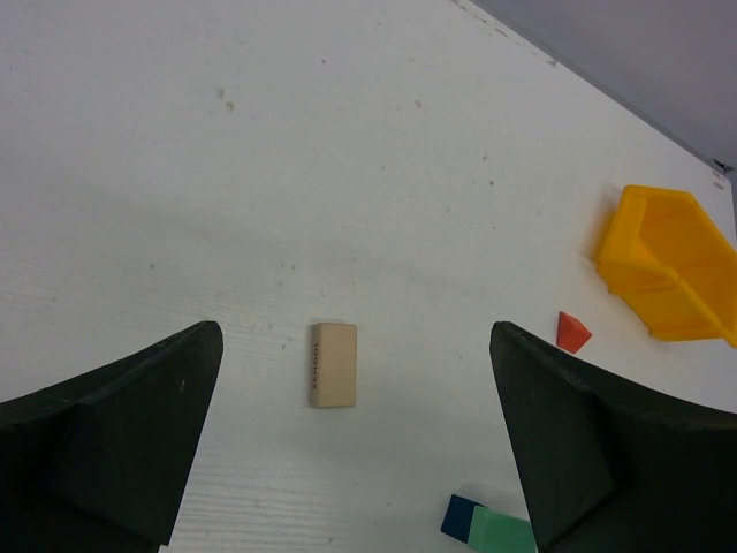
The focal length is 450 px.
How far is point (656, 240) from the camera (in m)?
0.558
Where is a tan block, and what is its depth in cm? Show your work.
Pixel: (332, 364)
Edge pixels: (333, 323), (333, 407)
Size in the image = 407 - 323 = 84 px
Actual size: about 5.9 cm
Distance from the camera = focal length * actual size / size in the image = 450 * 5.9 / 84 = 31.6 cm
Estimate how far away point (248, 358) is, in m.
0.305
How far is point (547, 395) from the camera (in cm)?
10.2
